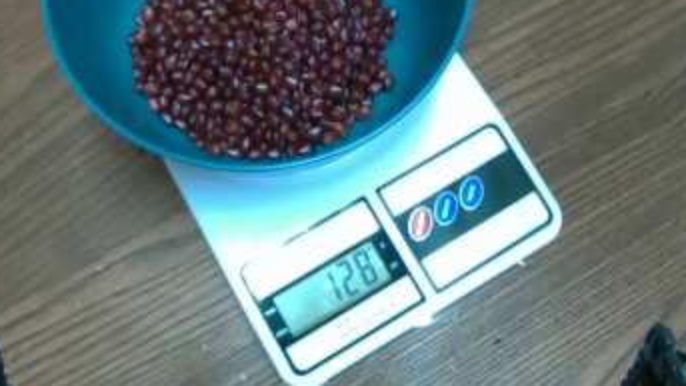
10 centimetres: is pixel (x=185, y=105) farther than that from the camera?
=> Yes
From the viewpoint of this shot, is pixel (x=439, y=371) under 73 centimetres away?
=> Yes
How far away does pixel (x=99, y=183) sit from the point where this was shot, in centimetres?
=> 32.8 centimetres
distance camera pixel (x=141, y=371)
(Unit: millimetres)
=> 308 millimetres
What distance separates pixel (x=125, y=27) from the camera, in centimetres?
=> 29.3 centimetres
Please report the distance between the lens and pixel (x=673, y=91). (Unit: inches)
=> 13.6 inches
